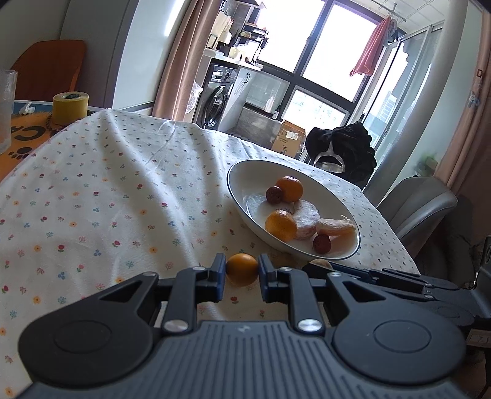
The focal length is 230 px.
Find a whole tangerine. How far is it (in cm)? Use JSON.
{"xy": [292, 187], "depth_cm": 34.5}
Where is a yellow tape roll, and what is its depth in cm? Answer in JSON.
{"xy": [70, 106], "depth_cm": 31.1}
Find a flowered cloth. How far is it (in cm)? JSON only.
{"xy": [121, 195], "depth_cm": 24.3}
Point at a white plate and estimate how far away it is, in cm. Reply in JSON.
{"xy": [249, 178], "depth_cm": 34.3}
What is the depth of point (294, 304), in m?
0.07
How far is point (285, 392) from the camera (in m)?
0.04
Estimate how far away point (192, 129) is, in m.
0.47
